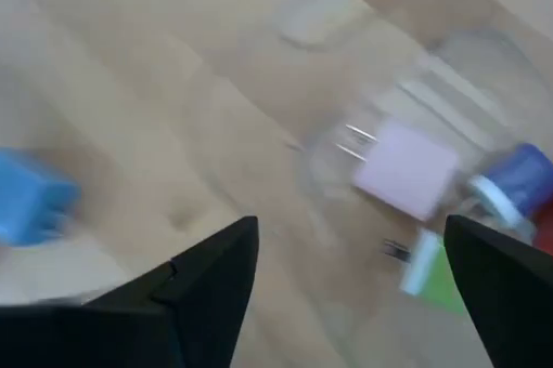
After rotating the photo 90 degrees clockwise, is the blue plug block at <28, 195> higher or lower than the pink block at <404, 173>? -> higher
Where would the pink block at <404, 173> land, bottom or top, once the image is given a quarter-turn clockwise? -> bottom
